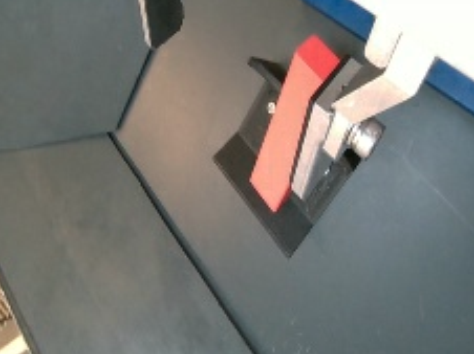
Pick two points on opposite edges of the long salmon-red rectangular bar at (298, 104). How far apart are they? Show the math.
Physical size ≈ 14.8 cm
Edges: (263, 197), (322, 43)
Apparent size = √((322 − 263)² + (197 − 43)²) = 165 px
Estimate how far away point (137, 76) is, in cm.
46.8
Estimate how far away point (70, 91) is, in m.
0.467
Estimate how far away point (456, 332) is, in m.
0.307
